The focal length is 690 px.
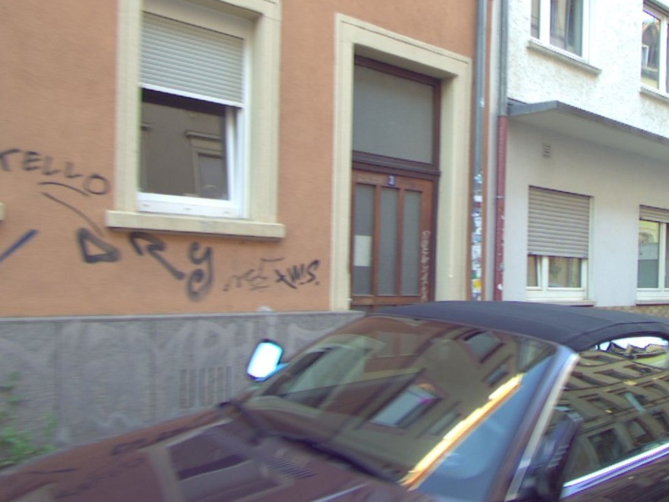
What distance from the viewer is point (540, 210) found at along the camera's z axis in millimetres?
8502

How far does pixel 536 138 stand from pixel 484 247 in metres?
1.65

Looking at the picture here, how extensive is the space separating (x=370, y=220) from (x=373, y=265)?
0.45 m

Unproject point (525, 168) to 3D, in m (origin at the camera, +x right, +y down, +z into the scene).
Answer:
(2.31, -0.96, 8.24)

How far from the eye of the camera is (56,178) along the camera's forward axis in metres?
4.85

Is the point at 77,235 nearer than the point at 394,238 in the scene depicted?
Yes

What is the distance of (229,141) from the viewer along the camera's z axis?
19.9 ft

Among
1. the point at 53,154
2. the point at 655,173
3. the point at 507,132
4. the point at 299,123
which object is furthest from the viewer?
the point at 655,173

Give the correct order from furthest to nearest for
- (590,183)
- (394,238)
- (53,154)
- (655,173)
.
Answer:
(655,173) > (590,183) > (394,238) > (53,154)

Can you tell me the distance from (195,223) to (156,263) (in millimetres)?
432

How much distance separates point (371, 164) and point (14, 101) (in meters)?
3.36

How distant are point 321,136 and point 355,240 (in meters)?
1.11

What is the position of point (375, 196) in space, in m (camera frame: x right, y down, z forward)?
(0.42, -0.53, 6.98)

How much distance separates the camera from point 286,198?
6114 mm

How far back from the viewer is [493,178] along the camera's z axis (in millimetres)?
7824

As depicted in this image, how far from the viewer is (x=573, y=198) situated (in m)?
9.00

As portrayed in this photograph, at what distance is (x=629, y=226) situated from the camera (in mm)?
9775

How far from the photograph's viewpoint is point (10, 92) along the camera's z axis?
15.6ft

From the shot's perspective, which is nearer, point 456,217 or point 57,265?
point 57,265

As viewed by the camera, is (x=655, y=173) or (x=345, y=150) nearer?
(x=345, y=150)

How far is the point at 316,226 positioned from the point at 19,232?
8.21 ft

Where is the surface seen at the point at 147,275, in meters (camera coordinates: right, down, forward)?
(-1.42, 0.18, 5.33)

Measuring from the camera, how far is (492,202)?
7.85 metres
